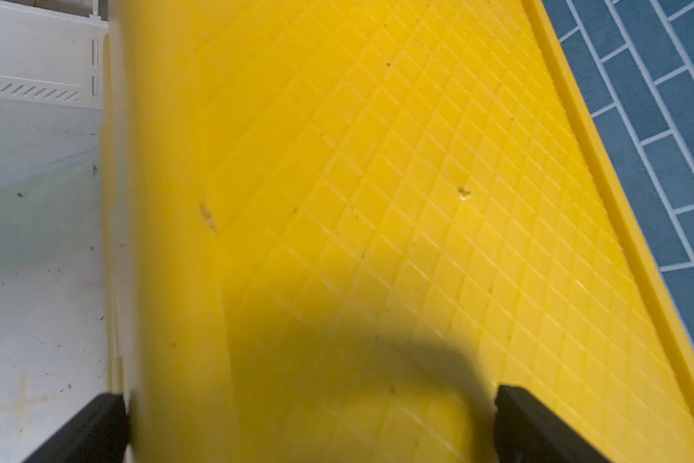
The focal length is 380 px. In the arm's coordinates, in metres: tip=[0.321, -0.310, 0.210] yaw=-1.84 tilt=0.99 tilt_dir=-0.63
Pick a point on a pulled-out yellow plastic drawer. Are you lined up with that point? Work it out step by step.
Pulled-out yellow plastic drawer: pixel (376, 247)
Spot straight below the gripper: (308, 396)
Error right in the picture ~ 0.009 m
Error up in the picture ~ 0.032 m
Picture right, in the arm's axes = (cos(yaw), sin(yaw)) = (cos(-1.84), sin(-1.84)) = (-0.266, -0.964)
Picture up, in the arm's axes = (-sin(yaw), cos(yaw)) = (0.964, -0.266)
Move = error right * picture right + error up * picture up = 0.009 * (-0.266, -0.964) + 0.032 * (0.964, -0.266) = (0.028, -0.017) m
Goal = tip + move = (0.321, -0.310) + (0.028, -0.017) = (0.349, -0.327) m
Length of the move = sqrt(0.028**2 + (-0.017)**2) = 0.033 m
Lined up (within 0.02 m)? 0.033 >= 0.02, so no
